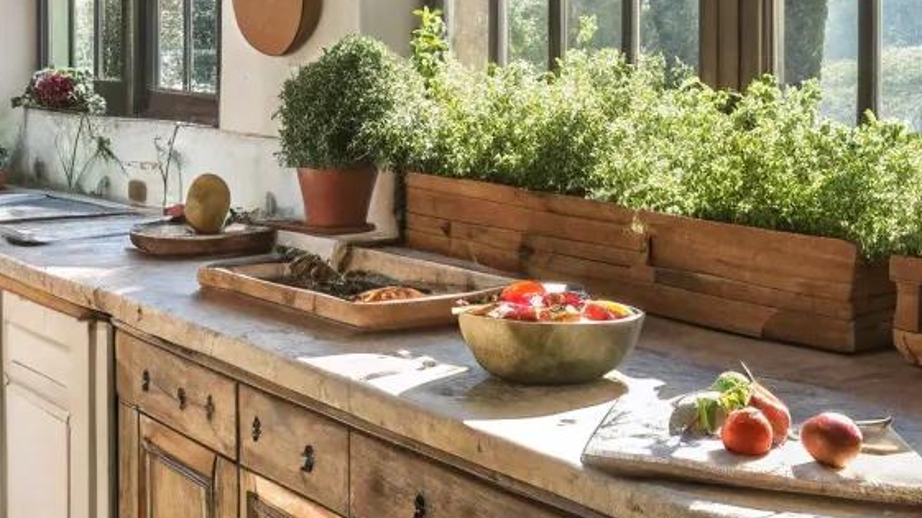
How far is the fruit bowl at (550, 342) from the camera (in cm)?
235.5
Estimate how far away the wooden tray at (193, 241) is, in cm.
374.6
